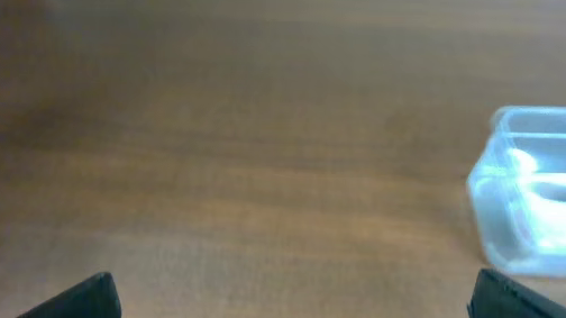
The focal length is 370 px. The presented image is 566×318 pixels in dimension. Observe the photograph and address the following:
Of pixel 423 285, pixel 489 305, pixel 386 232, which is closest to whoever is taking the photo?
pixel 489 305

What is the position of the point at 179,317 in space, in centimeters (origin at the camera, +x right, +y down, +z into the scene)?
(-9.0, 13.9, 32.1)

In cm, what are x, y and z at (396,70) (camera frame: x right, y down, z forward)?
(15.9, -12.3, 50.1)

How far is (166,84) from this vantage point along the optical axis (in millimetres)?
488

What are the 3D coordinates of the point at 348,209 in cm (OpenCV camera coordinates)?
(6.9, 5.3, 37.9)

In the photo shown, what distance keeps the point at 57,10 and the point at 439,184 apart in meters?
0.61

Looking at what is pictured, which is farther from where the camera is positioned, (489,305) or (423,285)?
(423,285)

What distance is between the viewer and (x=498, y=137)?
32.1 cm

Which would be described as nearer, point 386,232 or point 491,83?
point 386,232

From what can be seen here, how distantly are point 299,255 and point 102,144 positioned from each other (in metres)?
0.26

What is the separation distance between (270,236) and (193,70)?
26.5cm

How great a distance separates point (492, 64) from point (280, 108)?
315 millimetres

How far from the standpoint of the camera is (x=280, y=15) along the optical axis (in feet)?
1.88

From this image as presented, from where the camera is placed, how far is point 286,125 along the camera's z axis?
17.52 inches

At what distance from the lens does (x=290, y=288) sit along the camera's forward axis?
13.15 inches

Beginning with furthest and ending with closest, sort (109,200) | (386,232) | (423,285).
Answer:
1. (109,200)
2. (386,232)
3. (423,285)

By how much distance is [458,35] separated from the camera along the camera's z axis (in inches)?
21.41

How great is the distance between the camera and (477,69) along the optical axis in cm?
50.1

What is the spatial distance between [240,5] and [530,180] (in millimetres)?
480

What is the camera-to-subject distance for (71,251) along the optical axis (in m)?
0.36

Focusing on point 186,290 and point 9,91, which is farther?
point 9,91

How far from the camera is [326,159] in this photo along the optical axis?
417 millimetres

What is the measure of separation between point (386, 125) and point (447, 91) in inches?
4.31
